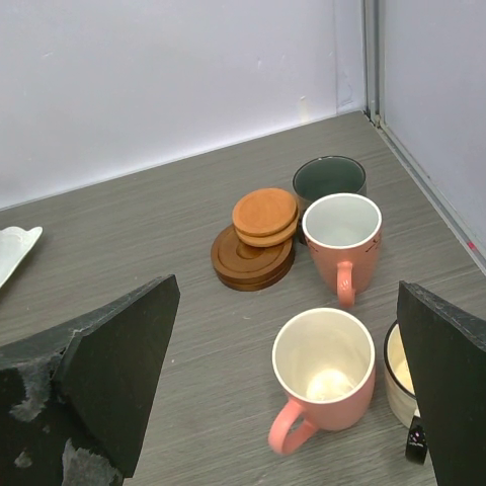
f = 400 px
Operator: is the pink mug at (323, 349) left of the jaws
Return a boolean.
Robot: false
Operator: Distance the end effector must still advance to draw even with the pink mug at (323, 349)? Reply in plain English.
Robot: Measured along the approach axis, the fingertips are short of the pink mug at (323, 349) by 7.9 centimetres.
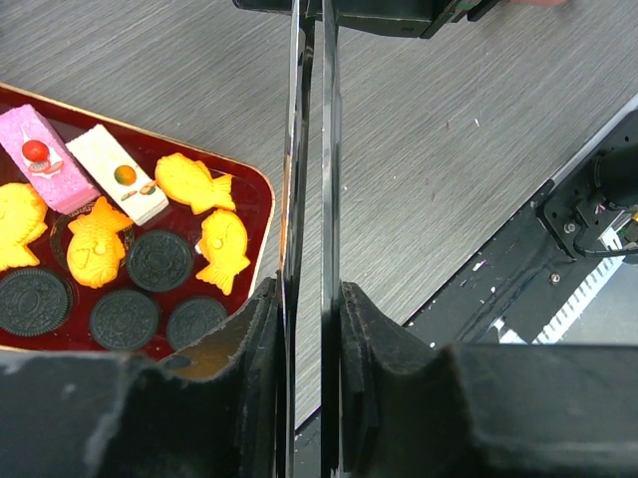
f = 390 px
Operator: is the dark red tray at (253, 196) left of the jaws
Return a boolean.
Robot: true
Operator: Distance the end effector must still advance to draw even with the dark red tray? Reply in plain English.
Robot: Measured along the approach axis, the fingertips are short of the dark red tray by 14.5 centimetres.
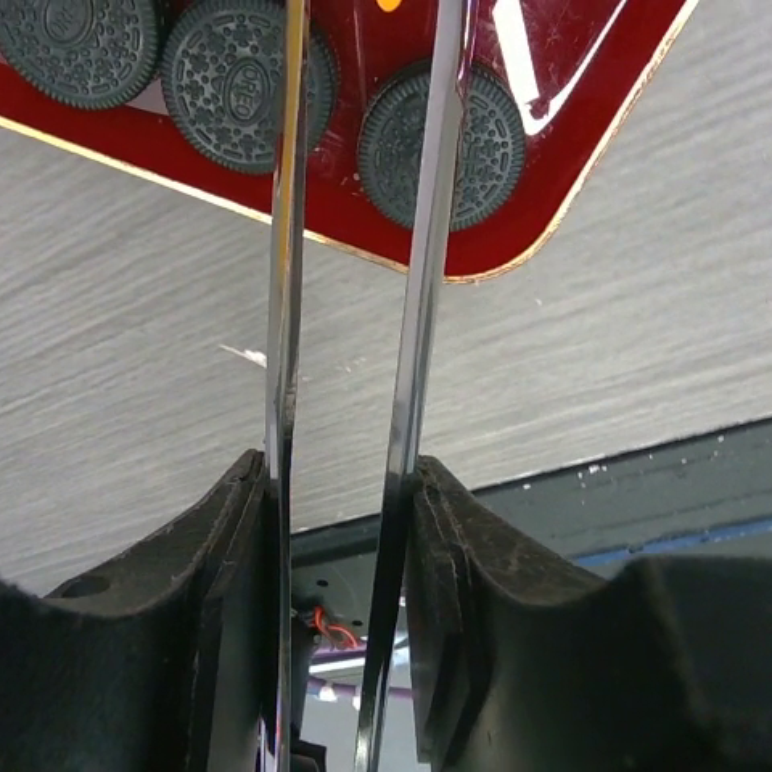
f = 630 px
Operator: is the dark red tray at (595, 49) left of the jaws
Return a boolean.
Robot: false
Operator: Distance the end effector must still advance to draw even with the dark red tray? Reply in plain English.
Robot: Measured along the approach axis, the fingertips are short of the dark red tray by 8.3 centimetres.
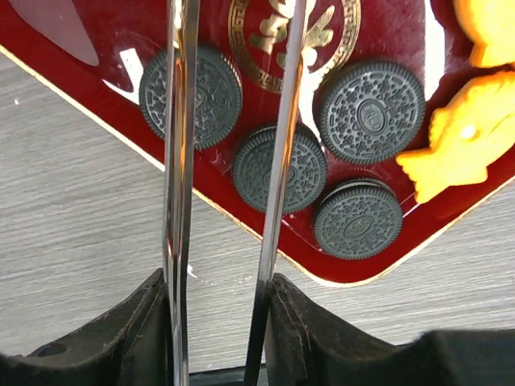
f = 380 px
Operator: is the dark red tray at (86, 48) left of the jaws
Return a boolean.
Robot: true
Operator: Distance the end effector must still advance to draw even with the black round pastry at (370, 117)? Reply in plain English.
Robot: Measured along the approach axis, the fingertips are short of the black round pastry at (370, 117) by 6.2 centimetres.
